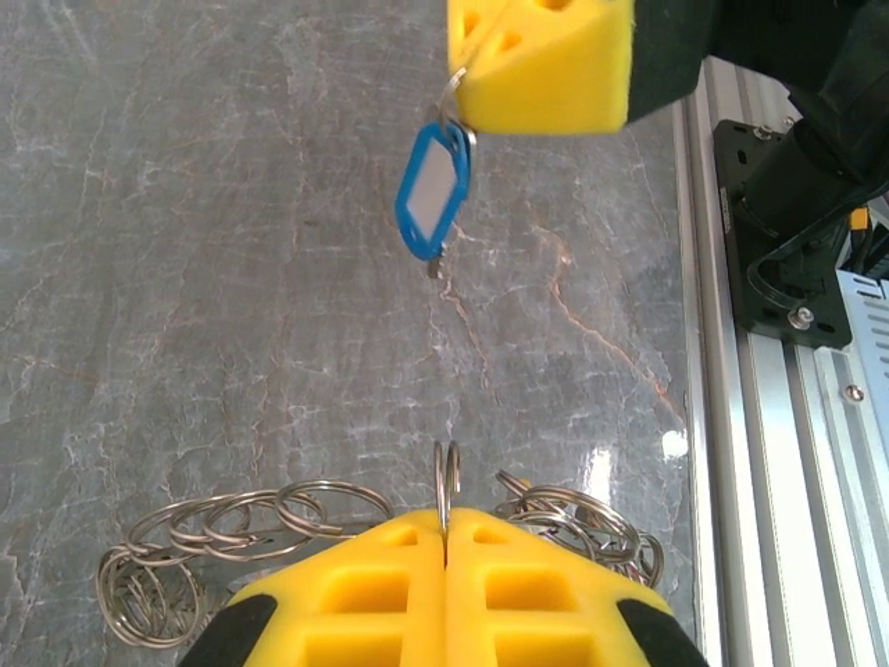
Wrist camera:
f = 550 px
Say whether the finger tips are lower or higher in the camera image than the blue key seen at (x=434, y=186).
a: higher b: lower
b
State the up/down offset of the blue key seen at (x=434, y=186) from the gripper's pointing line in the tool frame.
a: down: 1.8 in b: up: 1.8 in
b
